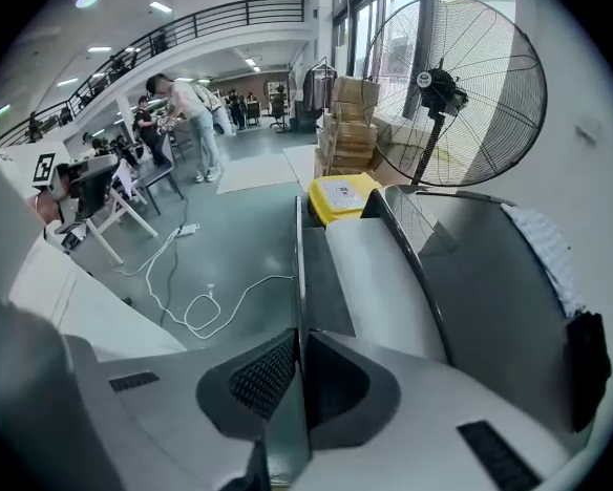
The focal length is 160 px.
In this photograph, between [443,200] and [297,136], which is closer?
[443,200]

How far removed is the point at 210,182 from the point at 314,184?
74.75 inches

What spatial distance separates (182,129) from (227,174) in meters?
1.630

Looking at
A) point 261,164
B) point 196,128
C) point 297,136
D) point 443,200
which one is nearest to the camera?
point 443,200

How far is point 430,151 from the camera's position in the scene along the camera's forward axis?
21.76 inches

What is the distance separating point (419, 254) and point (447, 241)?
0.048m

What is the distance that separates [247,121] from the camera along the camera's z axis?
410.3cm

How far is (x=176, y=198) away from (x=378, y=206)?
243.9cm

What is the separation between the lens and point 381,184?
1.116 m

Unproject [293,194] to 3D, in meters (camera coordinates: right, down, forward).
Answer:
(-0.142, -0.555, 1.674)

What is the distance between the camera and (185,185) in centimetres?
192.3

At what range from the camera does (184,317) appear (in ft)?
2.784

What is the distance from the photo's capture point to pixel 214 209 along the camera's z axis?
153.4cm

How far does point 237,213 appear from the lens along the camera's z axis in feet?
4.867

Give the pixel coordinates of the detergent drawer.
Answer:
[298,256]

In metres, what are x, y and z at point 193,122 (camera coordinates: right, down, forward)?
(-1.440, -1.604, 1.474)

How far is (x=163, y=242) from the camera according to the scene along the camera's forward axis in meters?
1.246

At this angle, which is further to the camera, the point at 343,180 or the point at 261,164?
the point at 261,164
